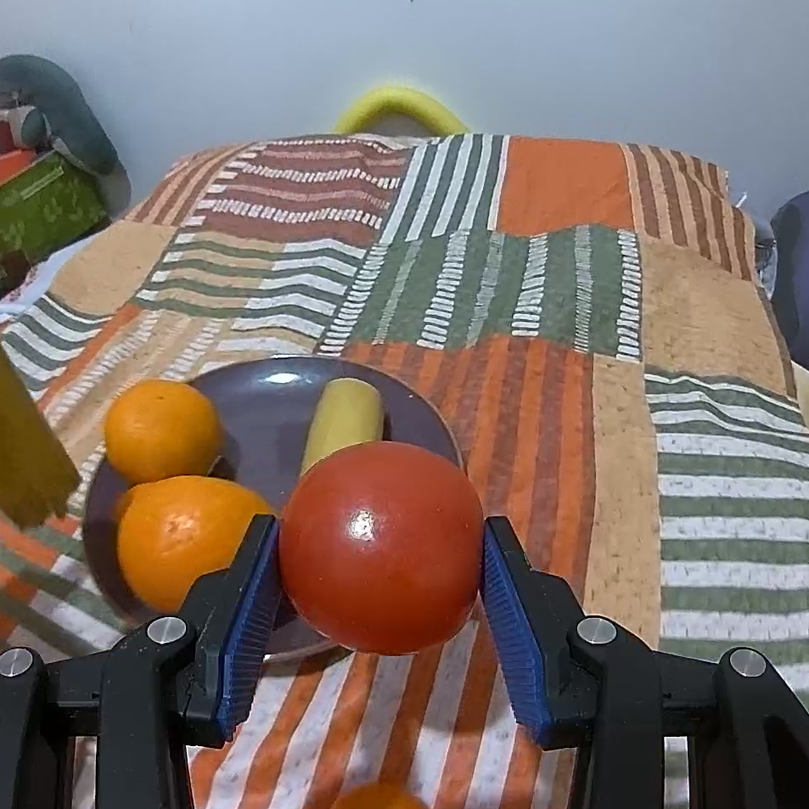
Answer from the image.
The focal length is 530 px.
In the image, is the red tomato at 384,525 down or up with respect to the dark purple plate at 266,402? Down.
In the picture, is the striped patchwork cloth at 572,299 further left or further right than the dark purple plate at 266,402? Right.
Is the red tomato at 384,525 too wide to fit between gripper fingers opened all the way to 0.06 m? No.
